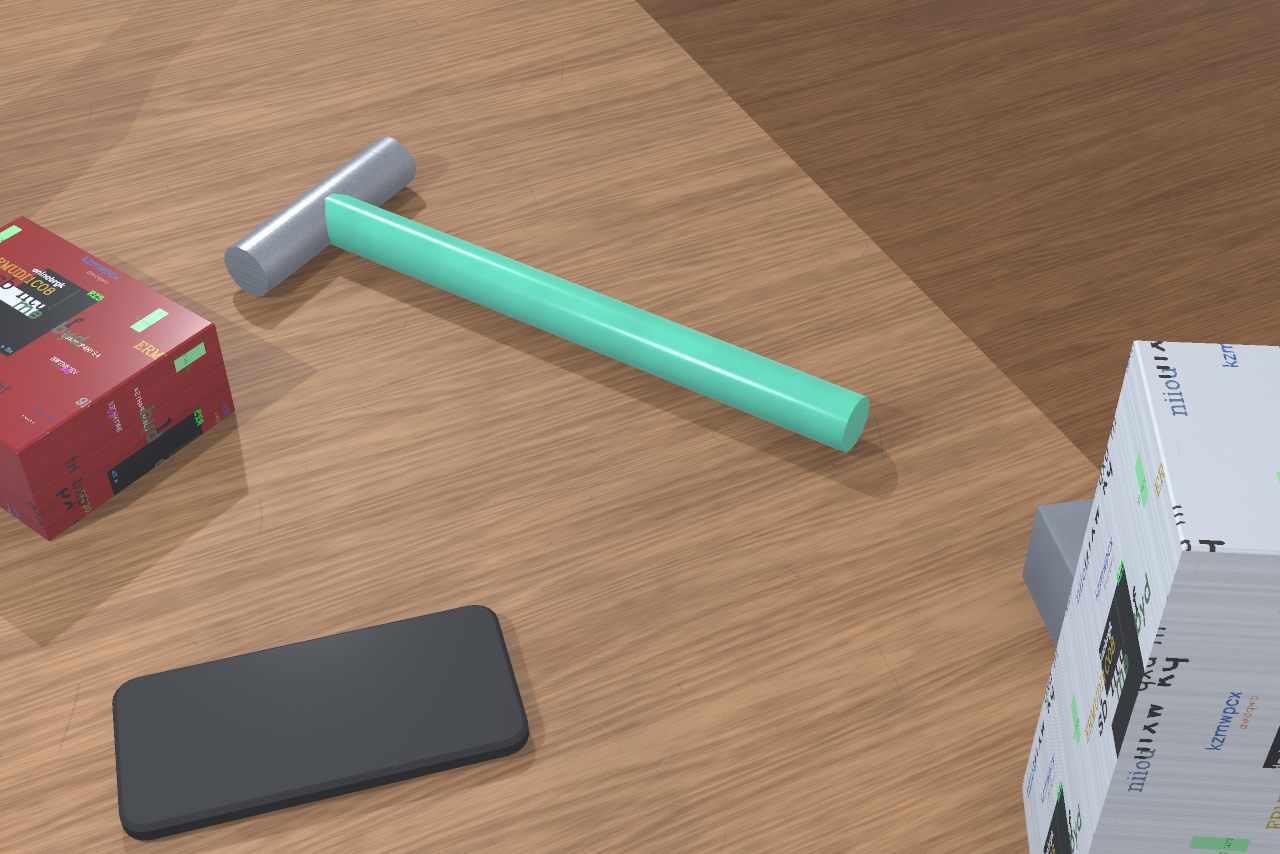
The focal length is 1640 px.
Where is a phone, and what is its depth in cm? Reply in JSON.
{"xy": [313, 721], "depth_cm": 57.8}
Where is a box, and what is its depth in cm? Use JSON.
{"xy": [92, 379], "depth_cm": 65.2}
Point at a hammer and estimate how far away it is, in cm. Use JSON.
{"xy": [531, 297], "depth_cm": 73.4}
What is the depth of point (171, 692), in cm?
58.8
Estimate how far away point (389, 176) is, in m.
0.812
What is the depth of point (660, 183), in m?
0.838
